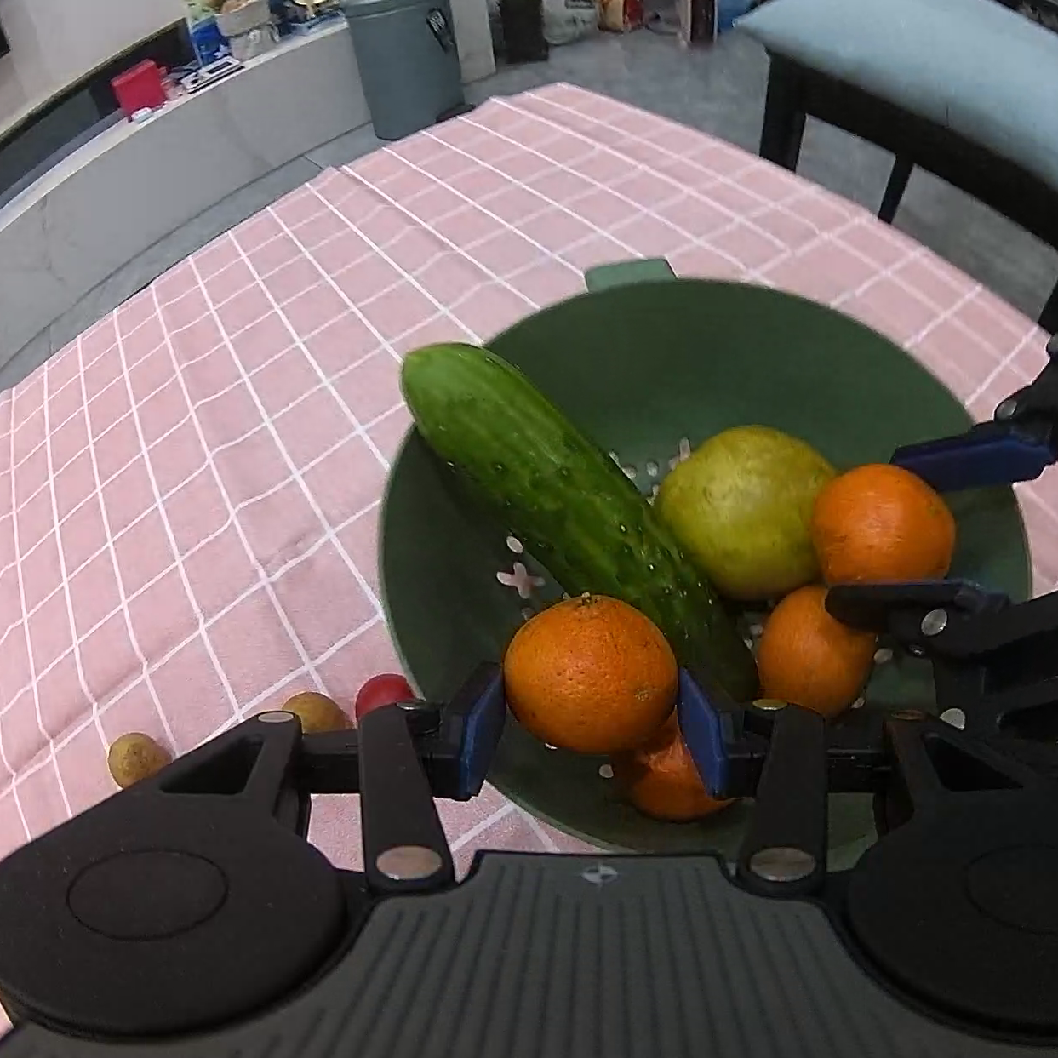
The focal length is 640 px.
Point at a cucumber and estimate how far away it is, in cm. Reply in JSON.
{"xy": [554, 491], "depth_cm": 17.9}
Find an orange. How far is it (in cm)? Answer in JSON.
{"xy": [587, 667], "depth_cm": 14.1}
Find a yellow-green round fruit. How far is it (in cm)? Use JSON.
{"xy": [739, 502], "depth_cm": 19.9}
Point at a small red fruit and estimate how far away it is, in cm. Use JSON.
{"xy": [384, 683], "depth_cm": 21.2}
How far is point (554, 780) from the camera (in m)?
0.162
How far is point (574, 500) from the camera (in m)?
0.181
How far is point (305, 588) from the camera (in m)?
0.255
